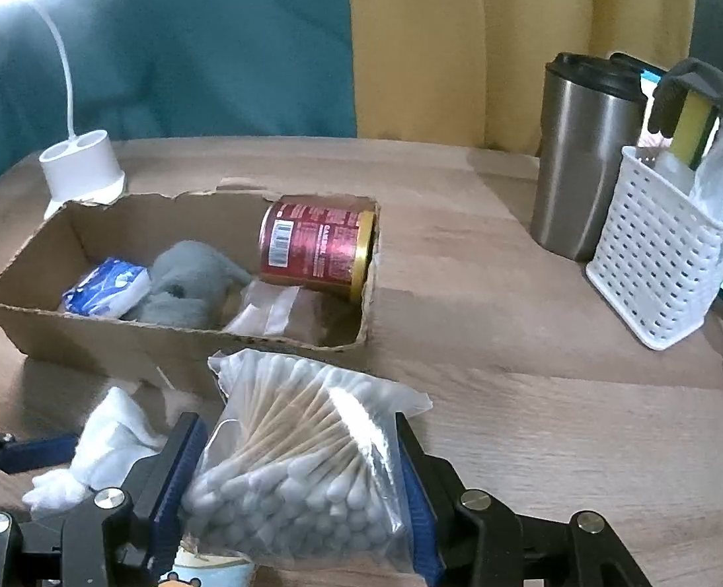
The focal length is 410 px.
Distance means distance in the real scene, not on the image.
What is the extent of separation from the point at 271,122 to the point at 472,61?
0.272 m

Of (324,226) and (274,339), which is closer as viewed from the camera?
(274,339)

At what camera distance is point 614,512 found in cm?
17.4

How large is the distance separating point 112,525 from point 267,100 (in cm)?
52.2

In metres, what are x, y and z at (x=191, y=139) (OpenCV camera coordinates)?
(-0.236, -0.227, 0.523)

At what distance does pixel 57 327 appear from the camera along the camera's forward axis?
0.184 meters

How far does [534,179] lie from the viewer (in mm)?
440

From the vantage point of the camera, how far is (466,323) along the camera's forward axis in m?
0.275

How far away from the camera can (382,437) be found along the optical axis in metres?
0.110

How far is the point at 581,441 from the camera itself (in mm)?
208

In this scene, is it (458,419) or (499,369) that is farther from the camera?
(499,369)

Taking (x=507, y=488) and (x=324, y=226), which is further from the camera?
(x=324, y=226)

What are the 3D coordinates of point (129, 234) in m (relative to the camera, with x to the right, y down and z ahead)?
(-0.183, -0.050, 0.286)

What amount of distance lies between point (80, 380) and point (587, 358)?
0.349 m

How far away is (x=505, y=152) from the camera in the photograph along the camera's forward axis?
19.27 inches

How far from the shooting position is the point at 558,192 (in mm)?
302

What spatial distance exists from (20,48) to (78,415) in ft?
2.038

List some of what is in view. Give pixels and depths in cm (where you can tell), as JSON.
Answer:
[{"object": "blue-white packet", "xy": [105, 288], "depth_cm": 23.9}, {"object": "grey cloth", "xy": [184, 292], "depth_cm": 23.4}, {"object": "clear plastic packet", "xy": [264, 311]}, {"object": "red can", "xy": [316, 249], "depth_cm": 22.4}, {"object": "steel tumbler", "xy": [588, 152], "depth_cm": 26.3}, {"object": "wad", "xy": [112, 444], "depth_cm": 16.2}]
